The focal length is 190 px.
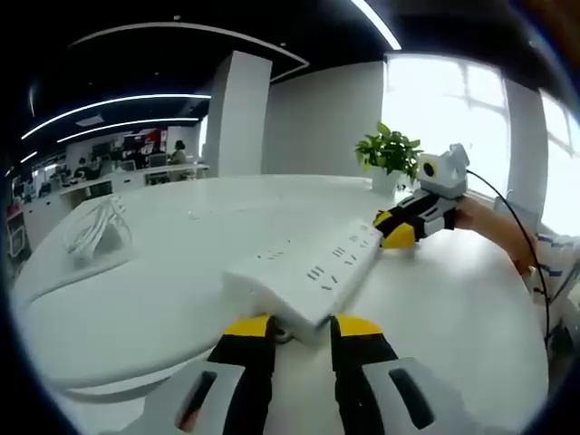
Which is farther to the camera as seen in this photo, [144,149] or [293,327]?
[144,149]

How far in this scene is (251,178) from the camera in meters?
0.863

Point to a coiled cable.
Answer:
(95,227)

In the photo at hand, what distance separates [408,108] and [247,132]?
2.177 meters

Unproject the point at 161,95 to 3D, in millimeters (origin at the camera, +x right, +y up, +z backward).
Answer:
(-3154, 3049, -2751)

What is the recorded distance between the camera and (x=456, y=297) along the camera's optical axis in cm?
15.5

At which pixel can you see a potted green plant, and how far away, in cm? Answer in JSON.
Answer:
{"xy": [390, 154], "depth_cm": 79.3}

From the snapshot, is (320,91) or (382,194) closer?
(382,194)

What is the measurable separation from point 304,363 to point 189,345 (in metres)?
0.071

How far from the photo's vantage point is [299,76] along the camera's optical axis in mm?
2620

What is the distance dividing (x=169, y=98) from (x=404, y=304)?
5.337 m

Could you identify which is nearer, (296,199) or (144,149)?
(296,199)

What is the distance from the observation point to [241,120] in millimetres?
2321

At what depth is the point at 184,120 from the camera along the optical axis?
4.135 metres

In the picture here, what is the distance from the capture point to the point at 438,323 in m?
0.124

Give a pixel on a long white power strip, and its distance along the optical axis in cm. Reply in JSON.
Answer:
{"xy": [313, 263], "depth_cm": 14.2}

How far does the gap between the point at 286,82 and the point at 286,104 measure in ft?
1.701

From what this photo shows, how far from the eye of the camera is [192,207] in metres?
0.371

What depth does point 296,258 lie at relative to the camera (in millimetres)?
141

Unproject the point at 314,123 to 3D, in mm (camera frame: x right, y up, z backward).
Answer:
(240, 1629, -2684)

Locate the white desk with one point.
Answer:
[136,317]
